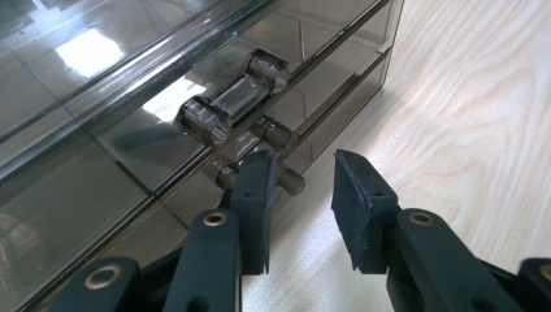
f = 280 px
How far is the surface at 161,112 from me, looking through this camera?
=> About 7.1 cm
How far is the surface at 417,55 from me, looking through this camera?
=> About 20.8 cm
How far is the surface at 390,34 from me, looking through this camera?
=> About 15.7 cm
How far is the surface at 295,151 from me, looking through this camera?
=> About 13.7 cm
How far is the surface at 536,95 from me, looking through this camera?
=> About 17.7 cm
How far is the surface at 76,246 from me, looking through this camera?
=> About 7.2 cm
